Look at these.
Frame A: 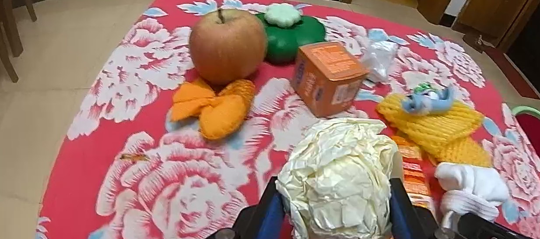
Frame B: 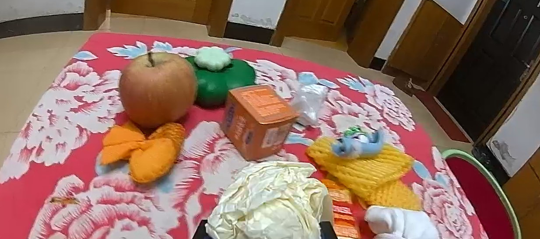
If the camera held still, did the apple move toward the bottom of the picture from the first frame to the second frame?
yes

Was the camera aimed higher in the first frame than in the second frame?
no

